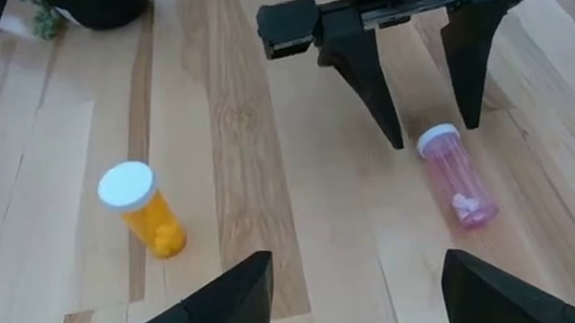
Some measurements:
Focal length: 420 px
the pink bottle at <458, 182> or the cap at <127, 187> closer to fingers Answer: The cap sits closer.
